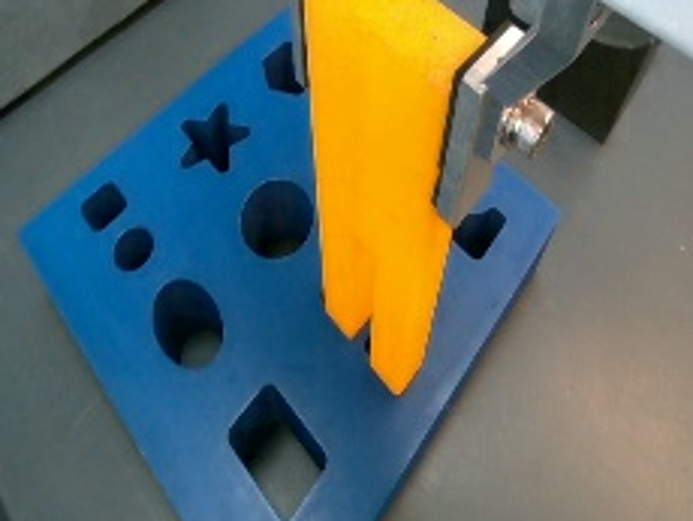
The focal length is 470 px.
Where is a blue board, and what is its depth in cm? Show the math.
Location: (197, 233)
Edges: (80, 185), (434, 425)
Span in the image = √((434 − 80)² + (425 − 185)²) = 428 px
Actual span ≈ 23.2 cm
Distance from the camera = focal length × actual span ÷ span in the image = 470 × 23.2 ÷ 428 = 25.5 cm
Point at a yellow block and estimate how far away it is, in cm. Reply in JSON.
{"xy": [384, 58], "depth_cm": 12.5}
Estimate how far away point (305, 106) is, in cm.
31.6
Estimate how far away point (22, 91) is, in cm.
38.1
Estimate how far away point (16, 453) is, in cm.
26.7
